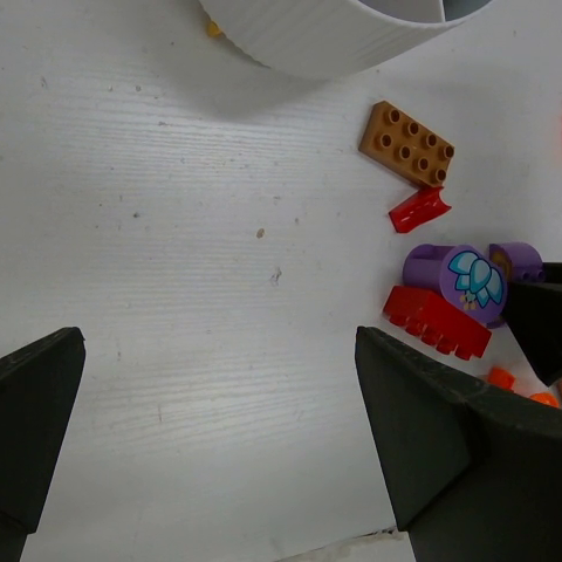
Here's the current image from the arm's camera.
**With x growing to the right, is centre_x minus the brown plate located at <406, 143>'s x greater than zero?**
no

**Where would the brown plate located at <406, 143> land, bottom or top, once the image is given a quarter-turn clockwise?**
bottom

